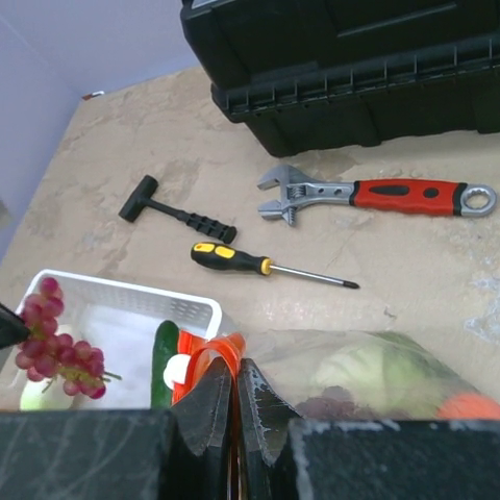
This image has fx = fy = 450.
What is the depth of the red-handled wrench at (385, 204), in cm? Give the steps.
Physical size: about 20.9 cm
Edges: (281, 194), (486, 214)
Size in pixels = sqrt((486 - 281)^2 + (214 - 194)^2) = 206 px
Distance = focal length * physical size / size in pixels = 450 * 20.9 / 206 = 45.7 cm
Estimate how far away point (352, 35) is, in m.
0.378
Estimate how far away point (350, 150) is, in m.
0.519
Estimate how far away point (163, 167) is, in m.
0.686
